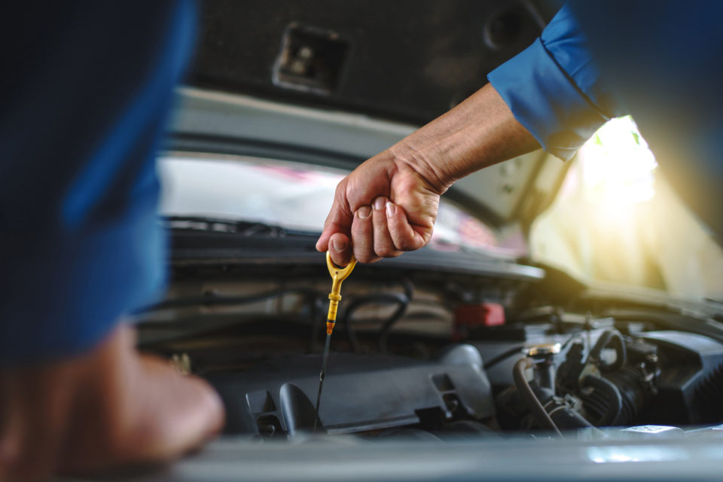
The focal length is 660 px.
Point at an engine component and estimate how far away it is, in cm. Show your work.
Pixel: (356, 392)
Endpoints: (223, 399), (489, 385)
Span in the image = sqrt((489 - 223)^2 + (399 - 385)^2) = 266 px
Real span ≈ 31.5 cm
Distance from the camera = focal length * real span / span in the image = 660 * 31.5 / 266 = 78.2 cm
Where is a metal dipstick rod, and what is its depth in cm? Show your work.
Pixel: (332, 316)
Endpoints: (314, 431), (352, 256)
Span in the image = sqrt((352 - 314)^2 + (431 - 256)^2) = 179 px
Real span ≈ 20.2 cm
Distance from the camera = focal length * real span / span in the image = 660 * 20.2 / 179 = 74.5 cm
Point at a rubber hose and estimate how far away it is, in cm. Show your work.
Pixel: (532, 396)
Endpoints: (515, 363), (560, 437)
Span in the image = sqrt((560 - 515)^2 + (437 - 363)^2) = 87 px
Real span ≈ 9.8 cm
Distance from the camera = focal length * real span / span in the image = 660 * 9.8 / 87 = 74.3 cm
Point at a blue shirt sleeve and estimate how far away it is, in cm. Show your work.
Pixel: (556, 88)
Endpoints: (543, 31), (575, 153)
Span in the image = sqrt((575 - 543)^2 + (153 - 31)^2) = 126 px
Real span ≈ 13.9 cm
Distance from the camera = focal length * real span / span in the image = 660 * 13.9 / 126 = 72.8 cm
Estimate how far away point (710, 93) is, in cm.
55.4
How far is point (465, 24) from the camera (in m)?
1.055
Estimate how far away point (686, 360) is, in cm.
92.1
